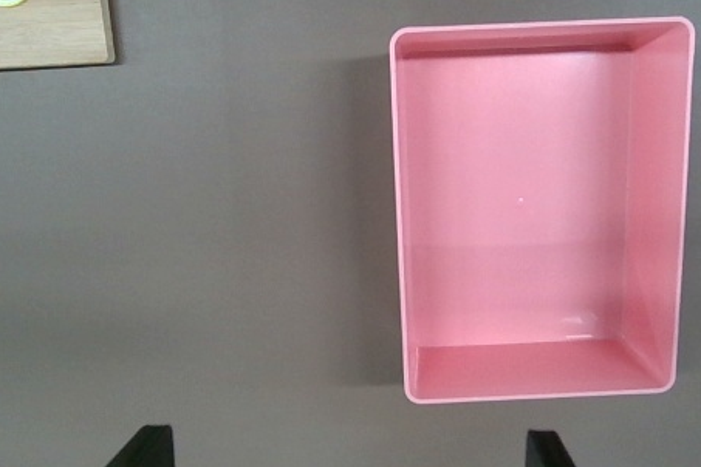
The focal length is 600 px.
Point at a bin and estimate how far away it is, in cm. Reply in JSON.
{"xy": [542, 211], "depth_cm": 59.6}
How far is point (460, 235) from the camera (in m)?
0.601
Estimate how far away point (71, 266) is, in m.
0.609
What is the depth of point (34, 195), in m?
0.594
